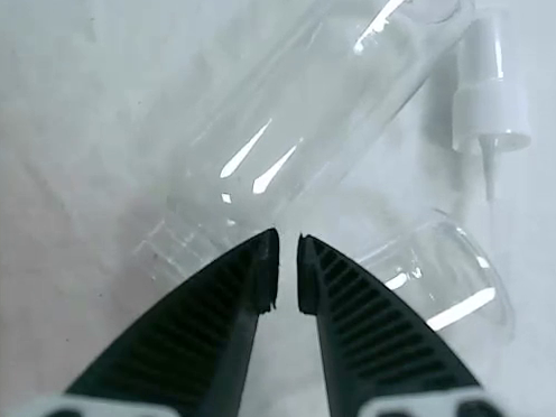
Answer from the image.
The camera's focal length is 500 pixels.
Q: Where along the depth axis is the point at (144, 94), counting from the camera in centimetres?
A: 17.1
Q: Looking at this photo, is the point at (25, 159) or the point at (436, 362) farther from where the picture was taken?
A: point at (25, 159)
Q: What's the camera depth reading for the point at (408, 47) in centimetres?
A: 17.3
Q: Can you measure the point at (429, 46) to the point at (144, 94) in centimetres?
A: 9.9
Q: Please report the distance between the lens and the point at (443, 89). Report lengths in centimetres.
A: 17.0
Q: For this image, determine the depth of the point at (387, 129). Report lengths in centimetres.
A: 16.8
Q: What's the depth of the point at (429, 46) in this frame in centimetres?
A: 17.3
